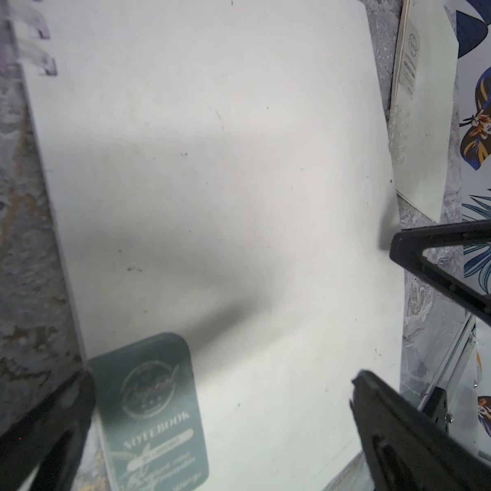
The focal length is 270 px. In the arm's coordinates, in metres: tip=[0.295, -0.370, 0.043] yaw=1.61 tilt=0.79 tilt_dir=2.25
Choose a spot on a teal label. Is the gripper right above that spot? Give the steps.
Teal label: pixel (148, 408)
Spot straight below the gripper: (183, 357)
Offset right in the image: about -0.016 m
Offset up in the image: about -0.015 m
Image right, in the arm's axes = (cos(yaw), sin(yaw)) = (cos(1.61), sin(1.61)) = (-0.039, 0.999)
Image up, in the arm's axes = (-sin(yaw), cos(yaw)) = (-0.999, -0.039)
Move = offset right * image right + offset up * image up = -0.016 * (-0.039, 0.999) + (-0.015) * (-0.999, -0.039) = (0.016, -0.015) m
New position = tip + move = (0.295, -0.370) + (0.016, -0.015) = (0.311, -0.385) m
Distance to move = sqrt(0.016^2 + (-0.015)^2) = 0.022 m
Lined up (within 0.02 m)? 0.022 >= 0.02, so no
